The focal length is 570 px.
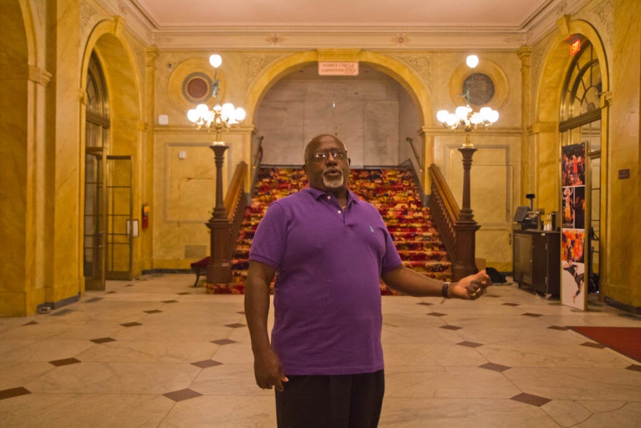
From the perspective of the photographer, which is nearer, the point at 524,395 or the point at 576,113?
the point at 524,395

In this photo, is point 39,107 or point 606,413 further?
point 39,107

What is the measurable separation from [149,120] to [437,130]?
5.42m

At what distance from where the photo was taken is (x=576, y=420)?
315 centimetres

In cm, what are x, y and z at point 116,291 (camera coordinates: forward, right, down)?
(846, -302, 114)

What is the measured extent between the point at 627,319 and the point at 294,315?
231 inches

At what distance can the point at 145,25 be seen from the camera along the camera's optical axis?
10.3 meters

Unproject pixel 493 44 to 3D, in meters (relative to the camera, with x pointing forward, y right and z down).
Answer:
(10.73, 3.25, -3.19)

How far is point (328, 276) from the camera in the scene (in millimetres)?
1701

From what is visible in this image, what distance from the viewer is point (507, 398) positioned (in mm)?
3508

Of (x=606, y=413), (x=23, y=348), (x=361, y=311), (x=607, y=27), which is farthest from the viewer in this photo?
(x=607, y=27)

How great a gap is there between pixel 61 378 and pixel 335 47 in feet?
27.7

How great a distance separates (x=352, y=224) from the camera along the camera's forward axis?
1.76m

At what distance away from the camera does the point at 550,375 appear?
4066 mm

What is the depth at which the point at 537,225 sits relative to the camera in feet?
29.9

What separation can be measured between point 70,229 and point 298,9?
532 cm

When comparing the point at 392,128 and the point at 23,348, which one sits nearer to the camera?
the point at 23,348

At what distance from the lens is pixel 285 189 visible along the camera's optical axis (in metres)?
11.8

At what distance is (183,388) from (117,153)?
744cm

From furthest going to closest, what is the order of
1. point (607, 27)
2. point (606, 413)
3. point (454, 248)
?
point (454, 248) > point (607, 27) > point (606, 413)

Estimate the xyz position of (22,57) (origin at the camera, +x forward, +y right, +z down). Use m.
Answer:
(6.35, -3.31, -1.74)

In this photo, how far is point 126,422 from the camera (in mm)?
3070

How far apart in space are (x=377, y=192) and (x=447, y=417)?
886cm
